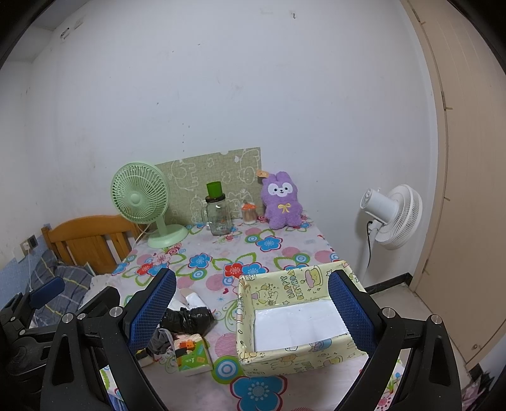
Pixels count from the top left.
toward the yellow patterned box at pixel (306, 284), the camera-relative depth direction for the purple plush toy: closer
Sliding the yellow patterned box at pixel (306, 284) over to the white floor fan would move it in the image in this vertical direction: up.
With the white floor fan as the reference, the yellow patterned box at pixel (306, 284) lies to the left in the picture.
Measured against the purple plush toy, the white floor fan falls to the right in the image.
